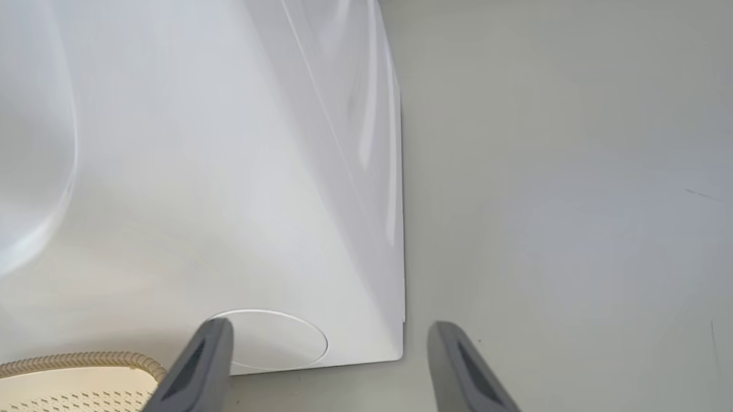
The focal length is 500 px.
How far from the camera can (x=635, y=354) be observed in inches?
15.15

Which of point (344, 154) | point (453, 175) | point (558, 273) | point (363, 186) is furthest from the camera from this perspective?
point (453, 175)

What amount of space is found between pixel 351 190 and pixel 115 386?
251mm

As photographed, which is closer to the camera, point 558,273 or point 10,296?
point 10,296

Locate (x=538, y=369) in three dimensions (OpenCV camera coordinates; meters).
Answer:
(0.136, 0.130, 0.396)

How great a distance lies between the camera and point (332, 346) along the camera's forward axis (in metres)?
0.391

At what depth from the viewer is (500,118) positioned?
59.8cm

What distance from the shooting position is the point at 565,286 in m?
0.438

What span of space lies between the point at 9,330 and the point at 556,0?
0.758 m

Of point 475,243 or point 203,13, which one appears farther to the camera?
point 475,243

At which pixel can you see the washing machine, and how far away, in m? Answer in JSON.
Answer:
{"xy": [174, 144], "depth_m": 0.236}

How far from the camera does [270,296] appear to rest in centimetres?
33.6

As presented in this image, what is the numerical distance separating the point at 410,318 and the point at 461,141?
234 millimetres

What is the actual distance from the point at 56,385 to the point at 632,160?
56.7 centimetres

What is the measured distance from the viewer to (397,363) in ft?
1.402

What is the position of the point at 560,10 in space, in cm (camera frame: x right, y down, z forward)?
(25.5, -25.8, 70.3)

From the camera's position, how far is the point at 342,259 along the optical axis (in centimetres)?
30.3

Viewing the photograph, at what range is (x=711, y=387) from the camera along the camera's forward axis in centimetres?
35.6
